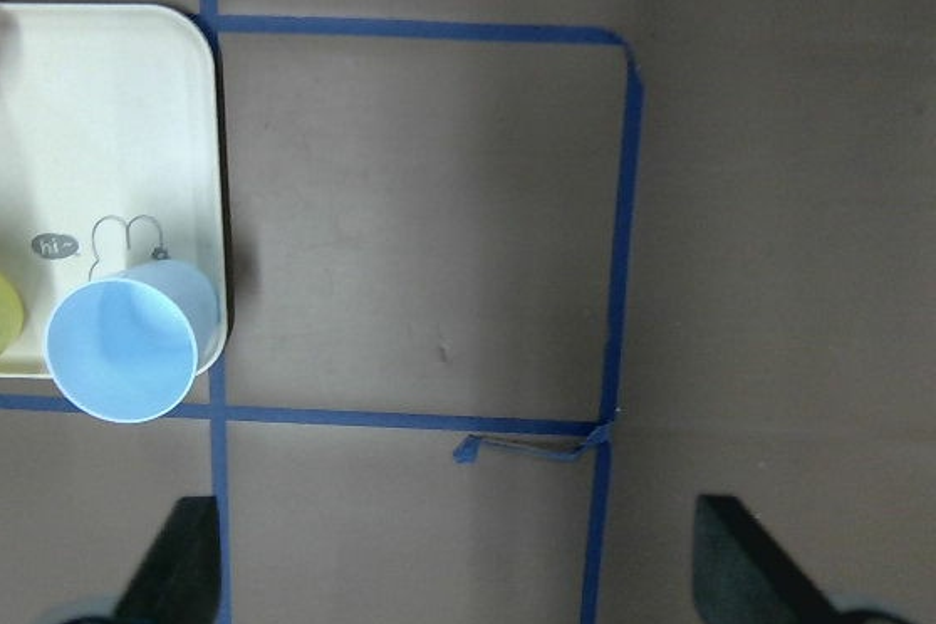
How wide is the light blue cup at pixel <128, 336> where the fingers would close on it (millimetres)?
The width of the light blue cup at pixel <128, 336> is 86 mm.
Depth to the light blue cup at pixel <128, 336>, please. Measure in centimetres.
The light blue cup at pixel <128, 336> sits 43 cm from the camera.
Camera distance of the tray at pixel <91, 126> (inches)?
Measured from the camera, the tray at pixel <91, 126> is 17 in away.
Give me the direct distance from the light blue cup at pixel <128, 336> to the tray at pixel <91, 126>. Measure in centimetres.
Between the light blue cup at pixel <128, 336> and the tray at pixel <91, 126>, the distance is 12 cm.
